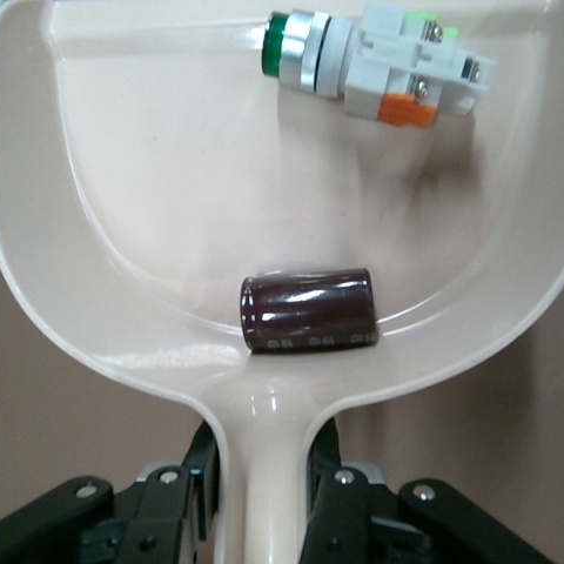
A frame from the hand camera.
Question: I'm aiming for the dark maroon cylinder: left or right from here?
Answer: The dark maroon cylinder is positioned to the gripper's right.

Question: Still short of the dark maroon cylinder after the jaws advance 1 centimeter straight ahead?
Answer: Yes

